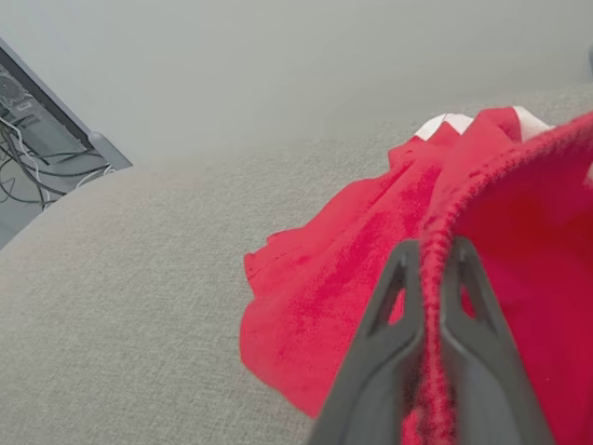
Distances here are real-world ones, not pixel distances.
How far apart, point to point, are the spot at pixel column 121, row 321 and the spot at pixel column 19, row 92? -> Best guess: 1173 millimetres.
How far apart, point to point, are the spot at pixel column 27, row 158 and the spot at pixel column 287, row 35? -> Best guess: 1018 millimetres.
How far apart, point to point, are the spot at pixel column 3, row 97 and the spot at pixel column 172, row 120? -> Best guess: 682 millimetres.
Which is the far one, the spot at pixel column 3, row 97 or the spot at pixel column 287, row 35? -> The spot at pixel column 3, row 97 is further.
